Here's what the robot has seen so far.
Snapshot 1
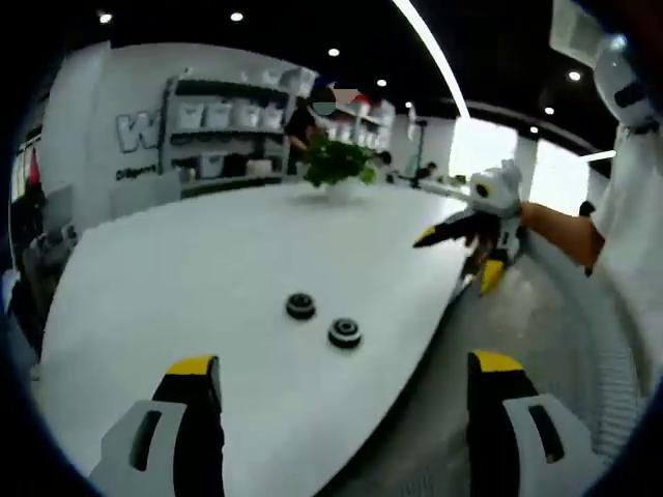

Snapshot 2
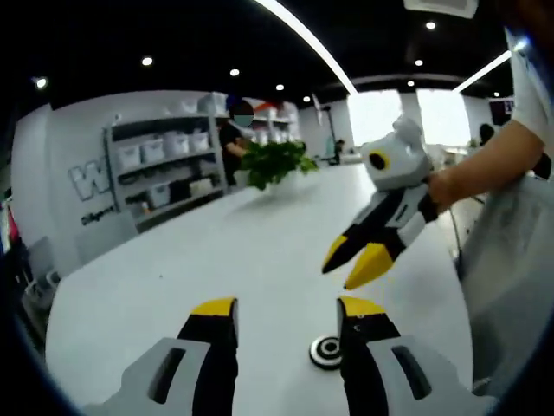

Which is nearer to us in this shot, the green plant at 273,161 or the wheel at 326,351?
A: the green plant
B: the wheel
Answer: B: the wheel
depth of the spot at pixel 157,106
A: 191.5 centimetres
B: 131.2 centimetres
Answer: A: 191.5 centimetres
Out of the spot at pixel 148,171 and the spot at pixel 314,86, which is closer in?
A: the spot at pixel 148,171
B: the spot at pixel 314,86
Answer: A: the spot at pixel 148,171
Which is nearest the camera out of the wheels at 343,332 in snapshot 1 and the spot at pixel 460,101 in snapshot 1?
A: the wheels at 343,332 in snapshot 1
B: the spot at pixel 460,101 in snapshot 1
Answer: A: the wheels at 343,332 in snapshot 1
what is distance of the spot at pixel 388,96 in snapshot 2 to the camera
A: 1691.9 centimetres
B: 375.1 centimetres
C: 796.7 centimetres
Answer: B: 375.1 centimetres
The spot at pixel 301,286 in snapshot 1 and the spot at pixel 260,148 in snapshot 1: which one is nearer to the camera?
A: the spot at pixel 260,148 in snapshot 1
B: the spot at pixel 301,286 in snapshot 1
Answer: B: the spot at pixel 301,286 in snapshot 1
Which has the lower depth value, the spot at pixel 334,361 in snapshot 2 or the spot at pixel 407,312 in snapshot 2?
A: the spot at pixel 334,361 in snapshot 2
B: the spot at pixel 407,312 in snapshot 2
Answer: A: the spot at pixel 334,361 in snapshot 2
